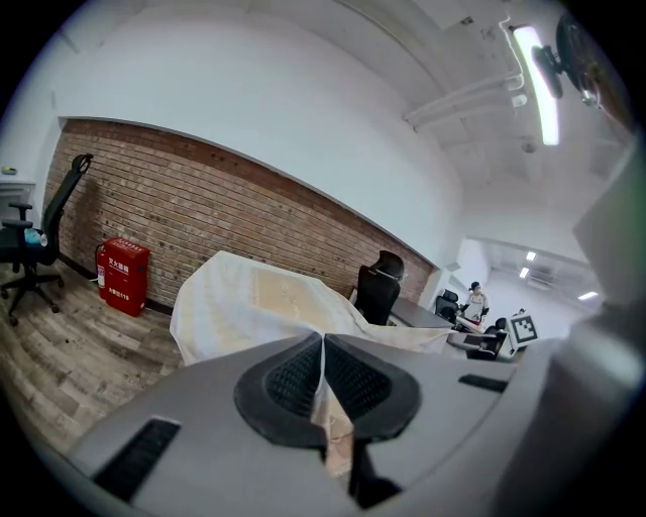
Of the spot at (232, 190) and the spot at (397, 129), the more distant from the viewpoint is the spot at (397, 129).
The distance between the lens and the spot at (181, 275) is 38.2 inches.
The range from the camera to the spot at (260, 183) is 42.5 inches.
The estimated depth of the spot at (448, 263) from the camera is 83.7 inches.
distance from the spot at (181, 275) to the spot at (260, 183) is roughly 38.8 inches
